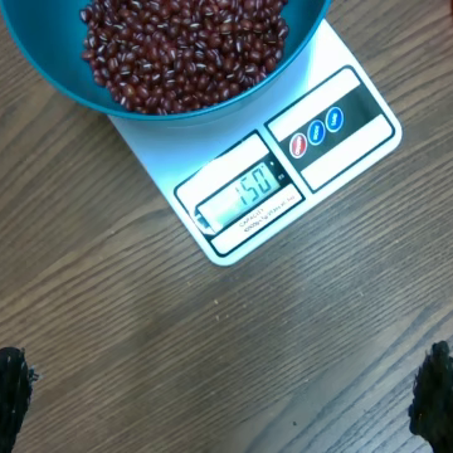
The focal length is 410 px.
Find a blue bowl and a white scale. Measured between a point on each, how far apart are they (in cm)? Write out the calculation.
Blue bowl: at (47, 27), depth: about 22.4 cm
White scale: at (246, 169), depth: about 26.6 cm
Gap in the image plane: about 13.3 cm
Depth gap = 26.6 - 22.4 = 4.2 cm
Total distance = sqrt(gap in the image plane^2 + depth gap^2) = sqrt(13.3^2 + 4.2^2) = 13.9 cm
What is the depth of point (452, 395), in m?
0.082
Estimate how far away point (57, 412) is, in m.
0.285
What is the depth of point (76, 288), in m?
0.289
